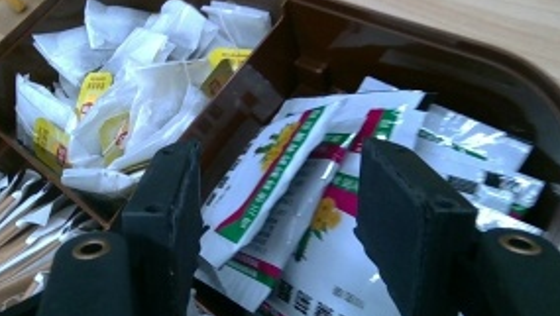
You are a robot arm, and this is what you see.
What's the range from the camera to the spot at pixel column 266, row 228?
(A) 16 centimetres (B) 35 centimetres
A
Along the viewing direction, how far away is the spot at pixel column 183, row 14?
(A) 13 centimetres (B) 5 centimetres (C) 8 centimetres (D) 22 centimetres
D
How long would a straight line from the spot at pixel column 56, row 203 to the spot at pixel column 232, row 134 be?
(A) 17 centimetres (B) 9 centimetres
B
